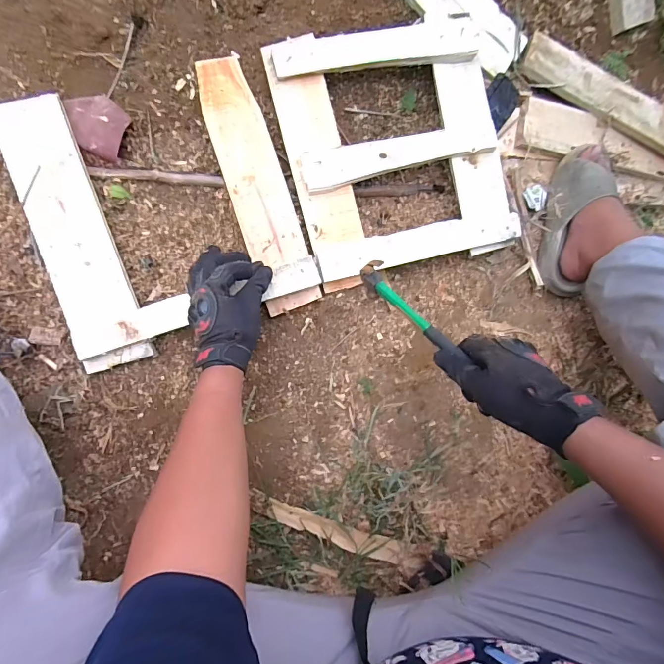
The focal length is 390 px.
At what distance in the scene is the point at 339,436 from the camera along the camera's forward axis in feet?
1.867

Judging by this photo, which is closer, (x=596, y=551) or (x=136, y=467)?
(x=596, y=551)

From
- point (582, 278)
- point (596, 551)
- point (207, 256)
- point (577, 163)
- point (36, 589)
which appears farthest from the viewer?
point (577, 163)

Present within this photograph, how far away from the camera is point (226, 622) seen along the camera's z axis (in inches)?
11.56

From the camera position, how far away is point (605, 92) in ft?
2.421

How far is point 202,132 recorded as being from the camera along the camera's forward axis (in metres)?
0.617

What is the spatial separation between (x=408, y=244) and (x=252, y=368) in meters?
0.316

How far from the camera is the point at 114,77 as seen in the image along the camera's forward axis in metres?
0.582

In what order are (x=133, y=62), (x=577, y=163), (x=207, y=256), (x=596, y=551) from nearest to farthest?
(x=596, y=551), (x=207, y=256), (x=133, y=62), (x=577, y=163)

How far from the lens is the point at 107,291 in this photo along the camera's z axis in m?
0.549

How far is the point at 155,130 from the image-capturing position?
0.605m

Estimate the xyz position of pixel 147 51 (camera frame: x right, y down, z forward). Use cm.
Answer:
(-27.9, -42.5, 58.6)

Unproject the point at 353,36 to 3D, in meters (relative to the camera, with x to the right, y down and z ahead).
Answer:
(0.035, -0.472, 0.609)

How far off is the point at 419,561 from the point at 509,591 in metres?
0.132

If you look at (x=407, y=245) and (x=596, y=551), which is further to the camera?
(x=407, y=245)

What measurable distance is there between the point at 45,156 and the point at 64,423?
0.368m

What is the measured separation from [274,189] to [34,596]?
1.763 ft

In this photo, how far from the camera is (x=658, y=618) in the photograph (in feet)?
1.046

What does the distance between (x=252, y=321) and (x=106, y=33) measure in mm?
490

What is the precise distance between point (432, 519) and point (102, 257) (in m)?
0.591

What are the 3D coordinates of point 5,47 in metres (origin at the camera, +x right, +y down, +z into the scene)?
(-0.465, -0.406, 0.557)

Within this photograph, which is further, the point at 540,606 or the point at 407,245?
the point at 407,245

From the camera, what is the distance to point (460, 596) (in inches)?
16.50
